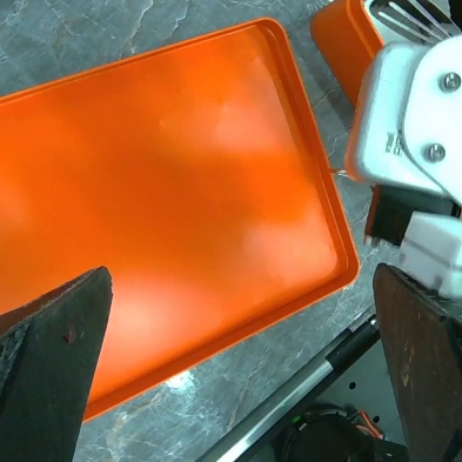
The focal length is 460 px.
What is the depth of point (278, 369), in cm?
35.0
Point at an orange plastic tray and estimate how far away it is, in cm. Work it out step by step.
Pixel: (171, 166)
Endpoints: (41, 85), (136, 393)
Apparent size = sqrt((136 - 41)^2 + (393 - 85)^2) = 322 px
Real size: about 20.6 cm
Depth = focal length * real size / apparent size = 460 * 20.6 / 322 = 29.4 cm
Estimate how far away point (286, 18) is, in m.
0.327
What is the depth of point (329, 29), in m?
0.314
